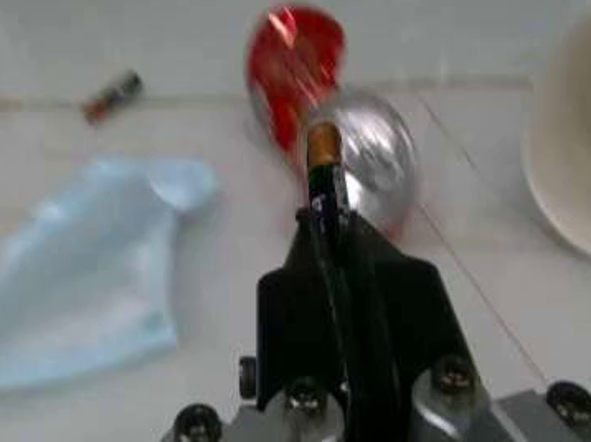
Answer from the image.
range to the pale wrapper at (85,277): 25.1 cm.
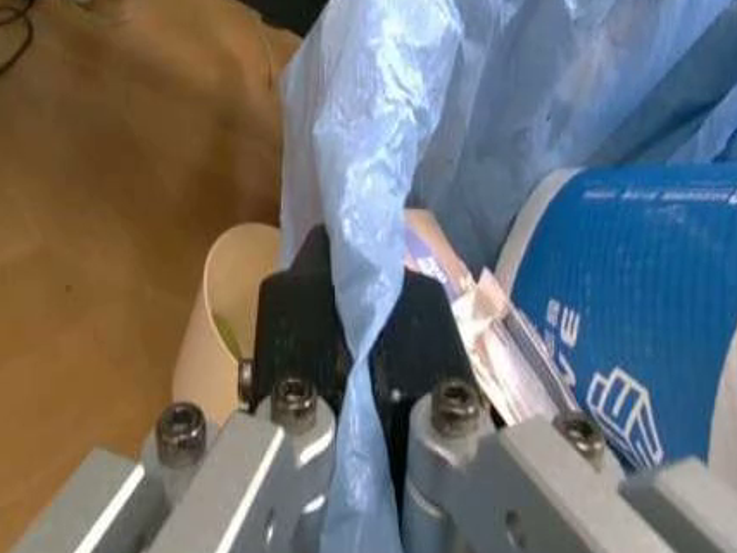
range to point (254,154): 130.0 cm.
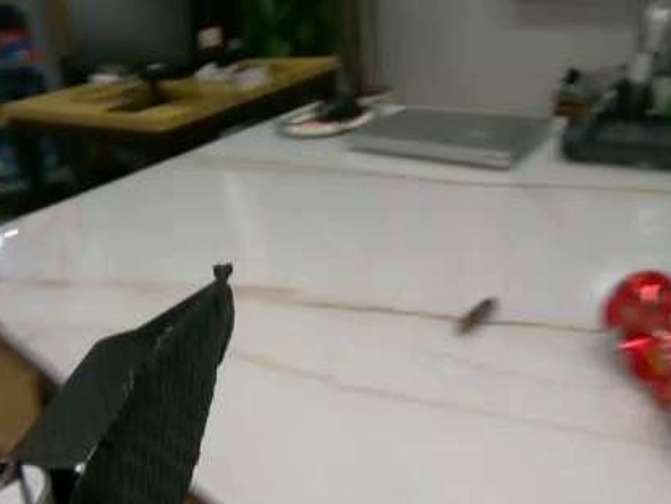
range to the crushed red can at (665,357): 32.1 cm.
